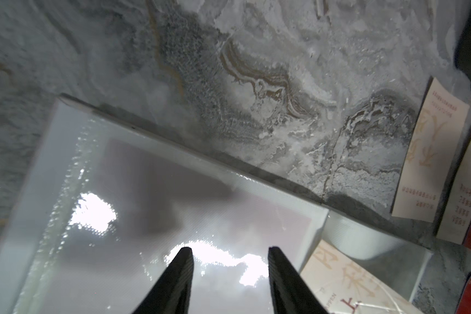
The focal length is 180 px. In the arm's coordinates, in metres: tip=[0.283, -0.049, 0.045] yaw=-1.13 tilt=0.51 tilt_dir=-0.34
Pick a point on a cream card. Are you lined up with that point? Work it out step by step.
Cream card: at (441, 120)
Spot straight below the gripper: (218, 234)
Error right in the picture ≈ 0.273 m
Error up in the picture ≈ 0.073 m
Picture right, in the arm's axes = (cos(yaw), sin(yaw)) = (cos(-1.13), sin(-1.13)) = (0.427, -0.904)
Picture up, in the arm's axes = (-sin(yaw), cos(yaw)) = (0.904, 0.427)
Move = error right × picture right + error up × picture up = 0.273 × (0.427, -0.904) + 0.073 × (0.904, 0.427) = (0.183, -0.216) m
Goal = tip + move = (0.283, -0.049) + (0.183, -0.216) = (0.466, -0.265) m
Distance to move = √(0.183² + (-0.216)²) = 0.283 m
Lined up (within 0.02 m)? 0.283 ≥ 0.02, so no
